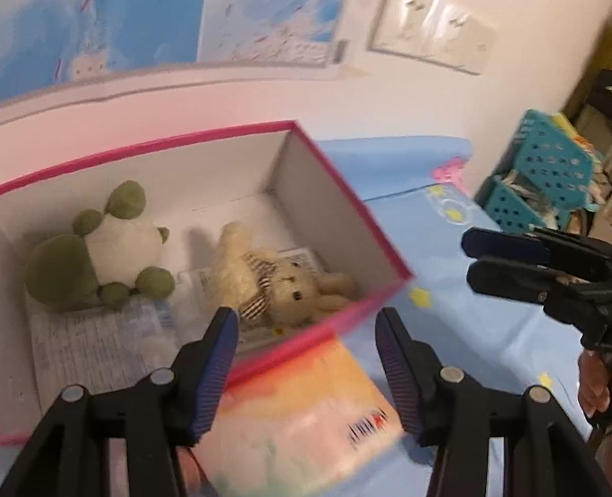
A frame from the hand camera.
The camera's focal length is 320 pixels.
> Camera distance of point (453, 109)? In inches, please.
17.2 in
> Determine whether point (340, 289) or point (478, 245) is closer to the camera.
Point (478, 245)
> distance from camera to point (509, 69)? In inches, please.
16.5 in
